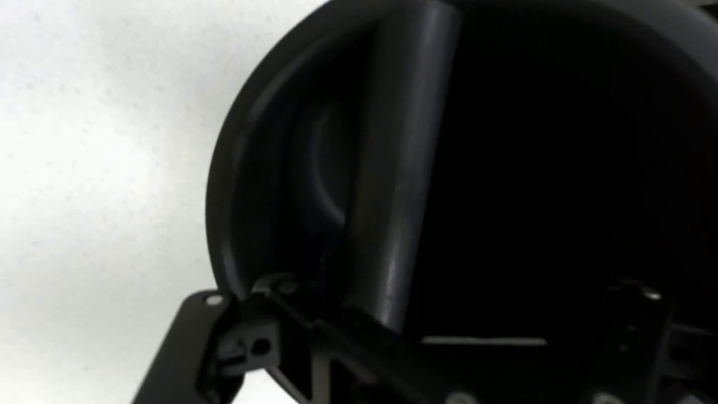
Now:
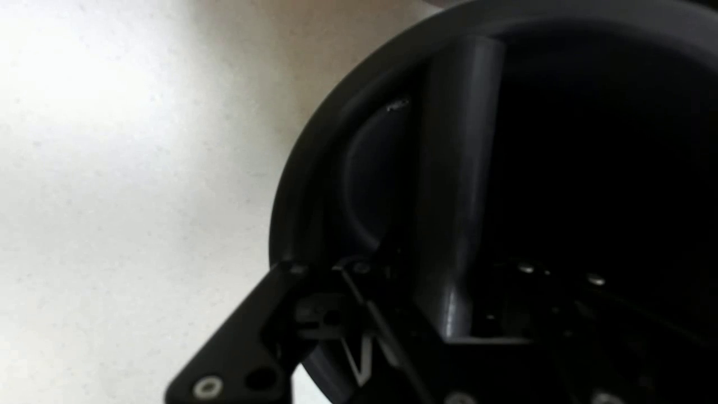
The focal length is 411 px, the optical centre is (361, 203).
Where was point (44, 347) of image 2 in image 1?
out of view
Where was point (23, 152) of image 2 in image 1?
[75, 376]
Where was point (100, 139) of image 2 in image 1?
[135, 357]
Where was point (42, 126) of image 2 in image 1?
[86, 356]
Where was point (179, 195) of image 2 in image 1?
hidden
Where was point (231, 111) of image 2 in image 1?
hidden
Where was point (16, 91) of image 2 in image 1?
[61, 335]
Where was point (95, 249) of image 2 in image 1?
out of view
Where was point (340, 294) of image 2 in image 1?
on the gripper
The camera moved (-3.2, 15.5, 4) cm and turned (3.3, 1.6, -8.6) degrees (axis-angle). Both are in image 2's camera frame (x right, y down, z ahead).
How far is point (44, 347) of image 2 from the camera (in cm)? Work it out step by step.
Same point in image 1: out of view, so can't triangulate
Depth ≈ 32.2 cm
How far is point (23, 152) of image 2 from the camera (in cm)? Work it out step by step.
Same point in image 1: (75, 376)
Lens distortion: small
With the camera's turn undone = (75, 376) rotated by (-3.3, -1.6, 8.6) degrees = (25, 360)
Parallax in y = 360 - 152 = 208 px
Pixels from centre = 360 - 203 = 157 px
Depth = (focal length × move down - pixels from centre × move ahead) / parallax = (411 × 15.5 - 157 × 4) / 208 = (6370.5 - 628) / 208 = 5742.5 / 208 = 27.6 cm
